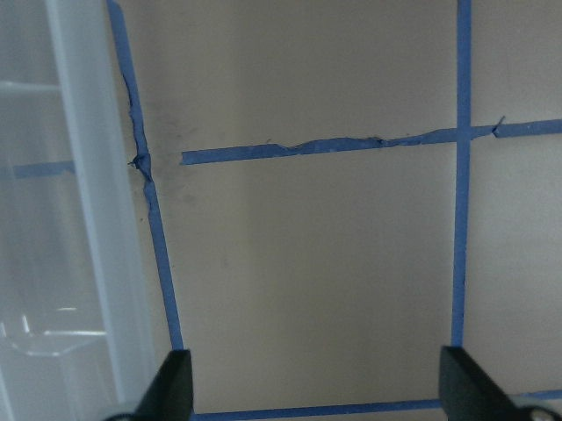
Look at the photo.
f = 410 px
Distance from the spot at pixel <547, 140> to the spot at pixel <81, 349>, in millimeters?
Approximately 416 mm.

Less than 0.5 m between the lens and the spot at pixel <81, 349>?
Yes.

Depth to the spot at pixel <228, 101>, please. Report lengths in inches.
Approximately 11.6 in.

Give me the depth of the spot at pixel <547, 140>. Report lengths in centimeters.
Approximately 30.0 cm.

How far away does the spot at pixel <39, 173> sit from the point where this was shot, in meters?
Approximately 0.312 m.

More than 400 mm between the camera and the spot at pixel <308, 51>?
No.

